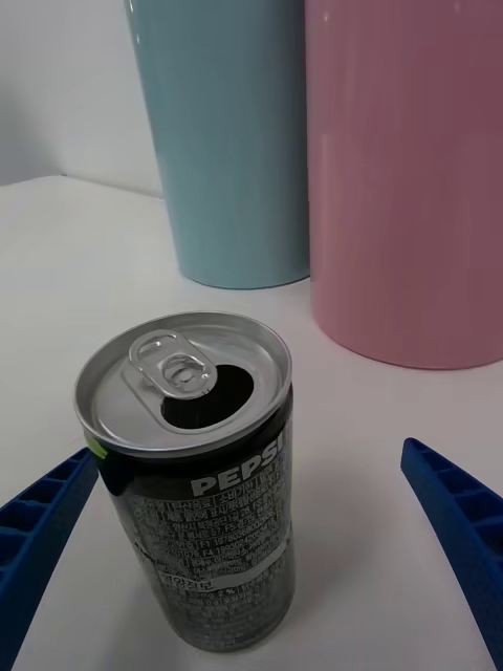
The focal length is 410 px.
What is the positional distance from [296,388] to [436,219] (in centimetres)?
11.7

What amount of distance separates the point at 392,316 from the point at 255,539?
170 mm

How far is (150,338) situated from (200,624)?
0.089 metres

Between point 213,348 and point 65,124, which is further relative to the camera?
point 65,124

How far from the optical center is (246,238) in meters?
0.327

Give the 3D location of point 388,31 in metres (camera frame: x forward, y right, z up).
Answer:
(0.169, 0.059, 0.127)

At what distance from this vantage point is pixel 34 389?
0.866ft

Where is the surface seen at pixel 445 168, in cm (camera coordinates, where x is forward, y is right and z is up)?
(18.7, 9.1, 7.8)

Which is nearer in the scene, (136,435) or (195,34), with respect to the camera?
(136,435)

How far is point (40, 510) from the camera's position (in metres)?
0.110

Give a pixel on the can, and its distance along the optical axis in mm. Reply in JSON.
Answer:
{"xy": [194, 482], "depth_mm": 85}

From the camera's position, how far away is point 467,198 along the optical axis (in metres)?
0.192

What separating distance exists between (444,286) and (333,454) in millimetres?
107

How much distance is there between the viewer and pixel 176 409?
9.3cm

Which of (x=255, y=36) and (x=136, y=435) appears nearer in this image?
(x=136, y=435)

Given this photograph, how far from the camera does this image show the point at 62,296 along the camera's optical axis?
1.218 feet

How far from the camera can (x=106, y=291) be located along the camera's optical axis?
1.221ft

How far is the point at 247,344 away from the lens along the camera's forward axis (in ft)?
0.365
